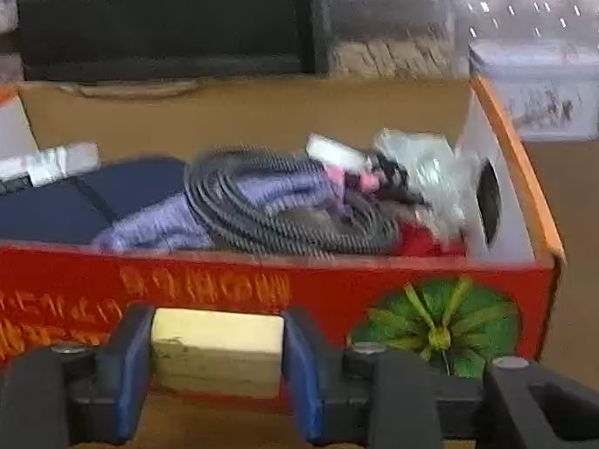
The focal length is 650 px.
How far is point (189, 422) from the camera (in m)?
0.23
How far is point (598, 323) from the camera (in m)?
0.25
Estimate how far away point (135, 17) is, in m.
0.53
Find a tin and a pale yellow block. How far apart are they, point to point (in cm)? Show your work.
Tin: at (543, 91), depth: about 45.0 cm
Pale yellow block: at (219, 351), depth: about 12.3 cm
Gap in the image plane: about 25.9 cm
Depth gap = 45.0 - 12.3 = 32.7 cm
Straight-line distance = sqrt(gap in the image plane^2 + depth gap^2) = sqrt(25.9^2 + 32.7^2) = 41.7 cm
